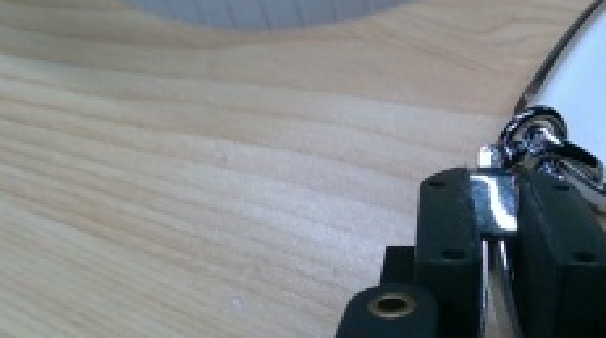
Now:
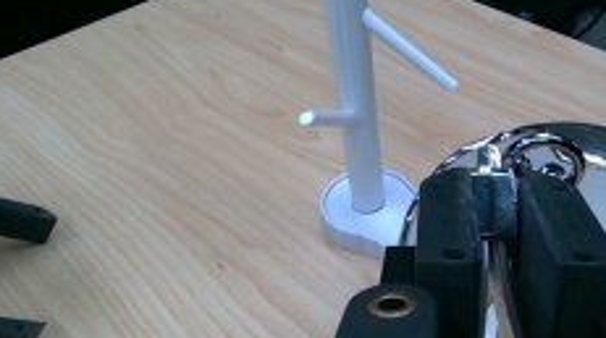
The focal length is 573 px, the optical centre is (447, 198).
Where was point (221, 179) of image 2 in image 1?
out of view
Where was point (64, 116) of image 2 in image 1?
out of view
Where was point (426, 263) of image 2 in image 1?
on the gripper
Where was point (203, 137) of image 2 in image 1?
out of view
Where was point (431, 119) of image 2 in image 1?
out of view
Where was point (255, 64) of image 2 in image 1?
out of view
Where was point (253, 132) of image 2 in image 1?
out of view
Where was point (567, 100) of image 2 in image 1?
out of view
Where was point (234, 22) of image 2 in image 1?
out of view
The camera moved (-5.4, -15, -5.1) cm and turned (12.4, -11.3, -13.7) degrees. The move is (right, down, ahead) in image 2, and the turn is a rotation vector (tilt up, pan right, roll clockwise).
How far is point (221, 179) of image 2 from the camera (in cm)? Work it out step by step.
Same point in image 1: out of view, so can't triangulate
Estimated depth ≈ 38.2 cm
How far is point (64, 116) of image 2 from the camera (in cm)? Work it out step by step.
Same point in image 1: out of view, so can't triangulate
Estimated depth ≈ 43.2 cm
